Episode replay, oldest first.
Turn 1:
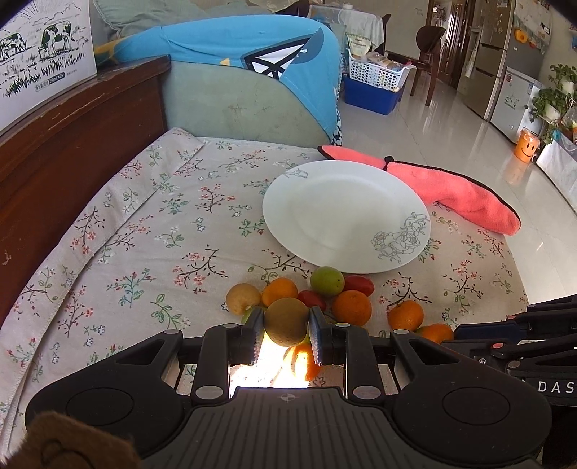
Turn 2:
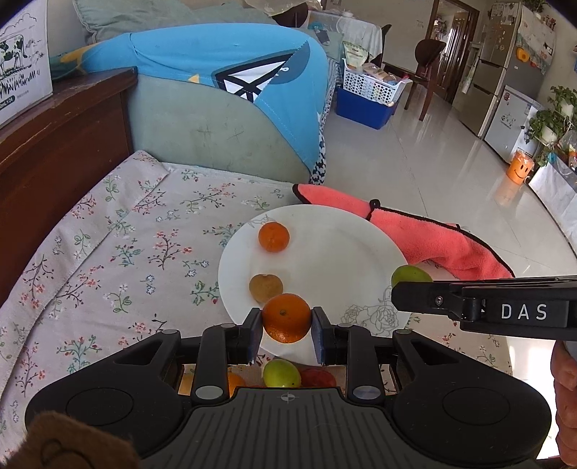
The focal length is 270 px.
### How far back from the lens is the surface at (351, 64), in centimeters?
137.1 centimetres

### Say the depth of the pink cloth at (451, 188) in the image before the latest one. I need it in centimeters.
33.0 centimetres

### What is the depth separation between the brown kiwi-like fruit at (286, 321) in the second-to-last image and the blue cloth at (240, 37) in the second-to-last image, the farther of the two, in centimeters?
18.6 centimetres

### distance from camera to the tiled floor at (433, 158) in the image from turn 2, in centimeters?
145.0 centimetres

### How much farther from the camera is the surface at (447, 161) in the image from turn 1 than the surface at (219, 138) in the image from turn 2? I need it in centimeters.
84.2 centimetres

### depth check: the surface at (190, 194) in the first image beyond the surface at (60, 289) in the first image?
Yep

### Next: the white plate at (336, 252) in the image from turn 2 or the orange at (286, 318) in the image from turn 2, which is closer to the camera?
The orange

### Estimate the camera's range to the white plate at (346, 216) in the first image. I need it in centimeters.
32.2 centimetres

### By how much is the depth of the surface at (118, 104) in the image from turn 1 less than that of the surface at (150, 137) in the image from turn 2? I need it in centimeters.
10.1 centimetres

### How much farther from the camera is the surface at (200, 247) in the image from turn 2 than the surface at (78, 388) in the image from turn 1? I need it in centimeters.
25.3 centimetres

